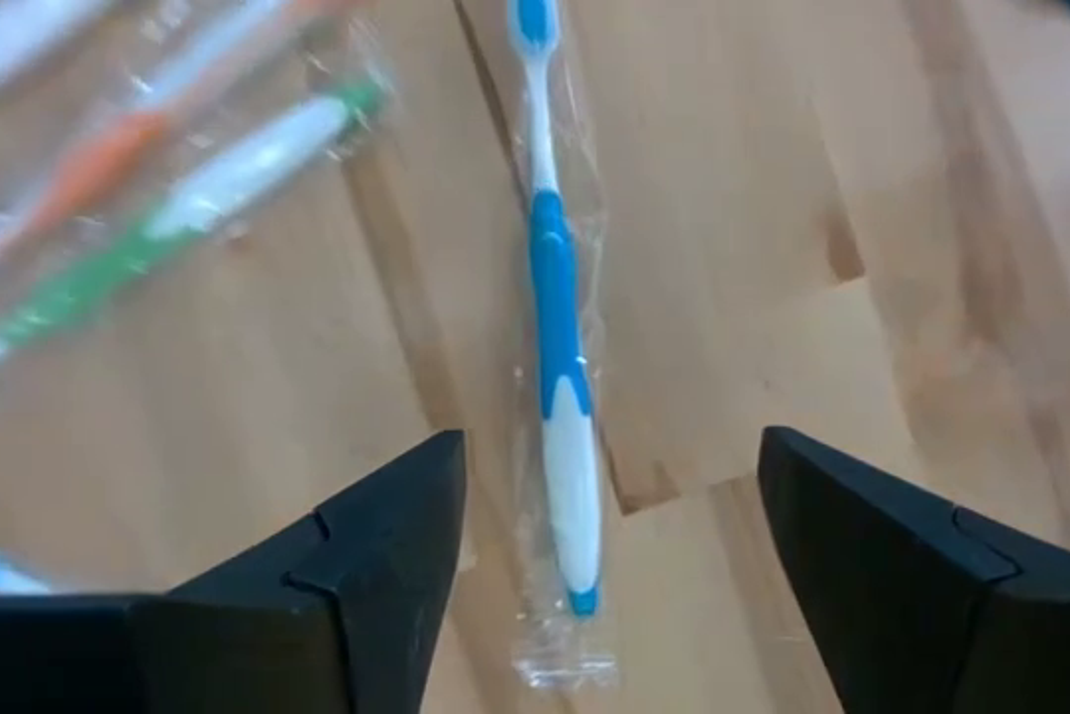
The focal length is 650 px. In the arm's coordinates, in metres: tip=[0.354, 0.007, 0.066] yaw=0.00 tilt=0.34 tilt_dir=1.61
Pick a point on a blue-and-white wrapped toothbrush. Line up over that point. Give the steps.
Blue-and-white wrapped toothbrush: at (555, 340)
Spot straight below the gripper: (608, 411)
Offset right in the picture ≈ -0.015 m
Offset up in the picture ≈ 0.020 m
Picture right, in the arm's axes = (cos(yaw), sin(yaw)) = (cos(0.00), sin(0.00)) = (1.000, 0.000)
Picture up, in the arm's axes = (-sin(yaw), cos(yaw)) = (0.000, 1.000)
Move = offset right · picture right + offset up · picture up = -0.015 · (1.000, 0.000) + 0.020 · (0.000, 1.000) = (-0.015, 0.020) m
Target = tip + move = (0.354, 0.007) + (-0.015, 0.020) = (0.339, 0.027) m
Length of the move = √((-0.015)² + 0.020²) = 0.025 m
Lined up already (within 0.02 m)? 0.025 ≥ 0.02, so no
